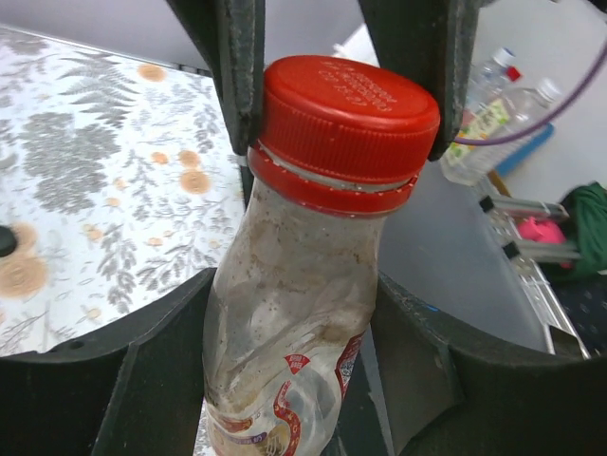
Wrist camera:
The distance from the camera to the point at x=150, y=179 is 46.4 cm.
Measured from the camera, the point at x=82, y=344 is 7.3 cm away.
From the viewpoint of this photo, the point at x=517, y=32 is 207.2 cm away.
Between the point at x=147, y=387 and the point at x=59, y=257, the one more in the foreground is the point at x=147, y=387.
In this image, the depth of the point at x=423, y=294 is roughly 55.3 cm.
